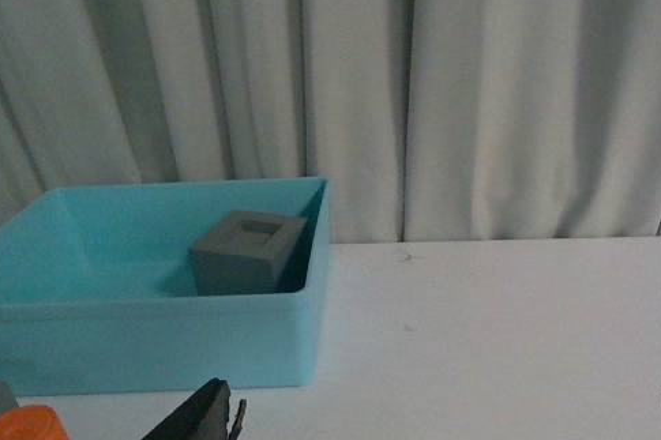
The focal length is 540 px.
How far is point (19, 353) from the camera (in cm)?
43.7
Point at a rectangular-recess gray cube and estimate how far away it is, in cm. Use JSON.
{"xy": [241, 255], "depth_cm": 49.9}
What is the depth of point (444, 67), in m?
0.560
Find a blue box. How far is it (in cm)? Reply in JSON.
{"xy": [112, 278], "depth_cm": 63.3}
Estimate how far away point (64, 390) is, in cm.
46.4
